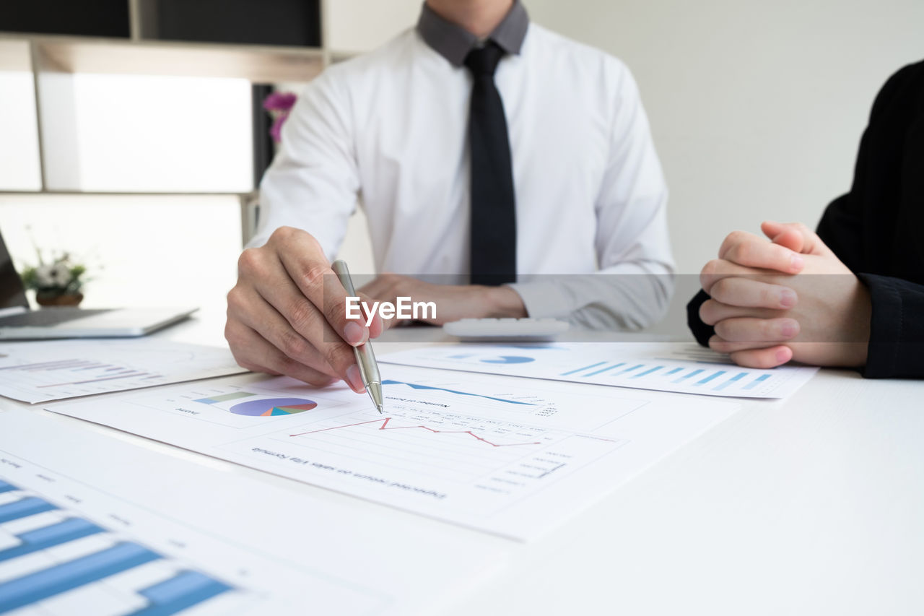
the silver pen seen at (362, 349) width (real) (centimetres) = 1.1
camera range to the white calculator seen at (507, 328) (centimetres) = 66.2
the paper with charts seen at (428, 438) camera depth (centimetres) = 39.6
